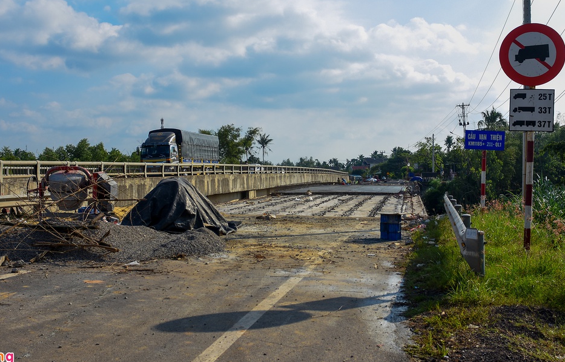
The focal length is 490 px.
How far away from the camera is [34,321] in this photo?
5246mm

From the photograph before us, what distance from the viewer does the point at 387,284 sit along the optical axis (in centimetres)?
723

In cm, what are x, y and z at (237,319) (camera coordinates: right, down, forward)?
(-50, 152, 534)

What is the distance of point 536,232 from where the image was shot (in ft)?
30.5

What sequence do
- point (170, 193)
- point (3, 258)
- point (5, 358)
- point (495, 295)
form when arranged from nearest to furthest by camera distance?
1. point (5, 358)
2. point (495, 295)
3. point (3, 258)
4. point (170, 193)

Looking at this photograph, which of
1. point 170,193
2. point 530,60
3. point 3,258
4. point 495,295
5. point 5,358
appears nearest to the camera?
point 5,358

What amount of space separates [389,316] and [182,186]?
793cm

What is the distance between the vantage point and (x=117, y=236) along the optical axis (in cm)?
964

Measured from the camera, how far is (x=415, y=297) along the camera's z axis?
627 centimetres

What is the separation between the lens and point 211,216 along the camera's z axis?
1287 centimetres

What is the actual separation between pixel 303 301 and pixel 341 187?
131 feet

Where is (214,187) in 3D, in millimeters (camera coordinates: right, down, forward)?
(-3235, 304, 23134)

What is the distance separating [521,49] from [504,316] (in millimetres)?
3979

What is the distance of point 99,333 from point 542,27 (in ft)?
22.5

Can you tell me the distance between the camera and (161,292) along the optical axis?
6.61 meters

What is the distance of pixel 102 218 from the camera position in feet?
34.0

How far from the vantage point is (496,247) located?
8.29m

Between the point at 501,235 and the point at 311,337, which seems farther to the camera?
the point at 501,235

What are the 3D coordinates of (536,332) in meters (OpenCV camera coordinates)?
(2.35, 1.40, 4.51)

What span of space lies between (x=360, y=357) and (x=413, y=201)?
75.4 ft

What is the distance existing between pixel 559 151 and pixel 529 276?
22.0m

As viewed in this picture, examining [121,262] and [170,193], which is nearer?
[121,262]

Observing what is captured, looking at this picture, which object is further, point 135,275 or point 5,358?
point 135,275
